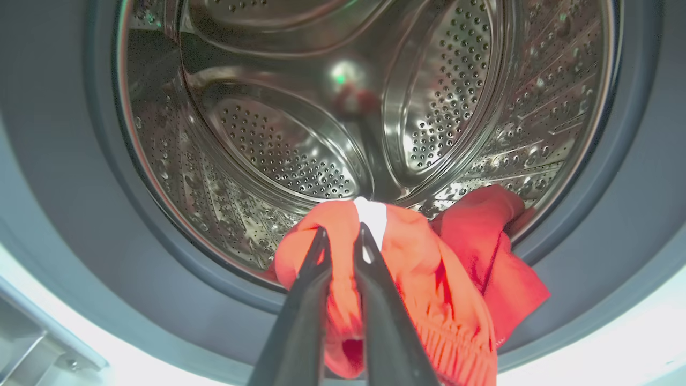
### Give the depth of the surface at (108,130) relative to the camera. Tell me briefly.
It's 11.8 cm away.

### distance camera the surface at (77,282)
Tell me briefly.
I'd say 10.7 cm.

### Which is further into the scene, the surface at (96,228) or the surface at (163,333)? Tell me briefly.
The surface at (163,333) sits farther back.

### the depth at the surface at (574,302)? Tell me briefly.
Its depth is about 15.6 cm.

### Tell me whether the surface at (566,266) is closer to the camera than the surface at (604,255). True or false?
False

